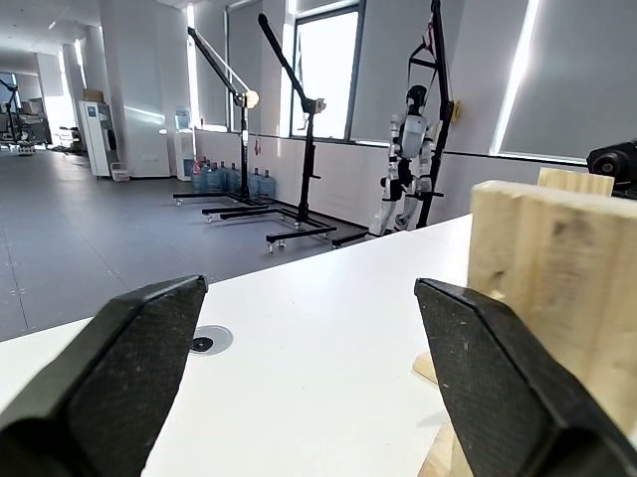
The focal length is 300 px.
the spot at x=538, y=302 z distance from camera (centimeters): 9.0
the spot at x=152, y=335 z distance from camera (centimeters): 6.9
the spot at x=590, y=205 z distance from camera (centimeters): 7.1
